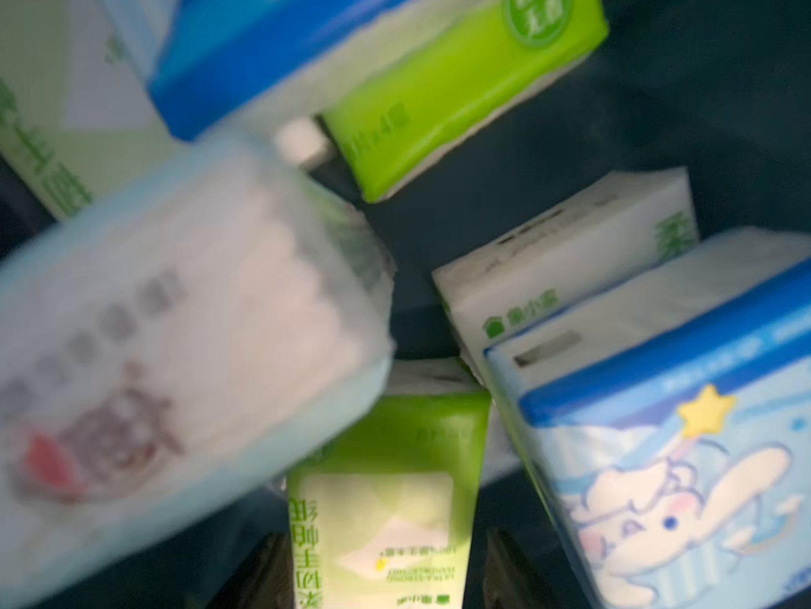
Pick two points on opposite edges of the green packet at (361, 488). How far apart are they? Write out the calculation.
Real span ~ 5.3 cm
Opposite edges: (287, 489), (478, 487)
Span in pixels = sqrt((478 - 287)**2 + (489 - 487)**2) = 191 px
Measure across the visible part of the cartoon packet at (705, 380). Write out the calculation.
Real span ~ 7.3 cm
Opposite edges: (652, 270), (804, 587)
Span in pixels = sqrt((804 - 652)**2 + (587 - 270)**2) = 352 px
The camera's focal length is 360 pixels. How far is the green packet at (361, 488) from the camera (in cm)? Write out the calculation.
Depth = focal length * real span / span in pixels = 360 * 5.3 / 191 = 10.0 cm
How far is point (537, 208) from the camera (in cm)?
9.7
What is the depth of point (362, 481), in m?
0.10
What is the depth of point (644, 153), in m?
0.09
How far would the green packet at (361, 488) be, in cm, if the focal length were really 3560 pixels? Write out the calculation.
Depth = focal length * real span / span in pixels = 3560 * 5.3 / 191 = 98.8 cm
